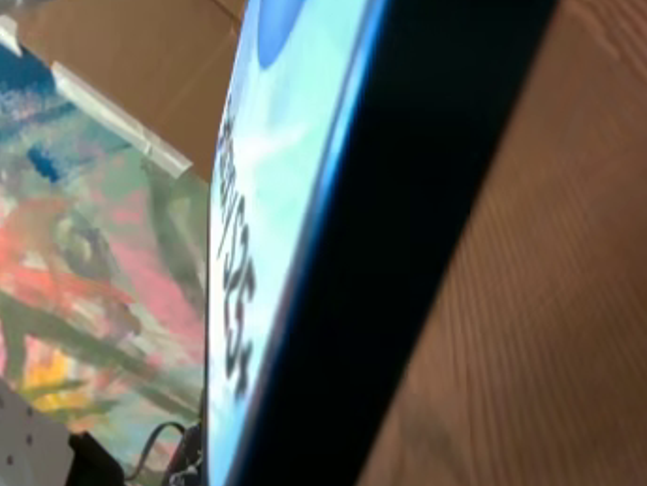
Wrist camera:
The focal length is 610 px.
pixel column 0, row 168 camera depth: 0.889 m
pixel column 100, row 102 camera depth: 0.815 m
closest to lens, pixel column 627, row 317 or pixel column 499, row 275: pixel column 627, row 317
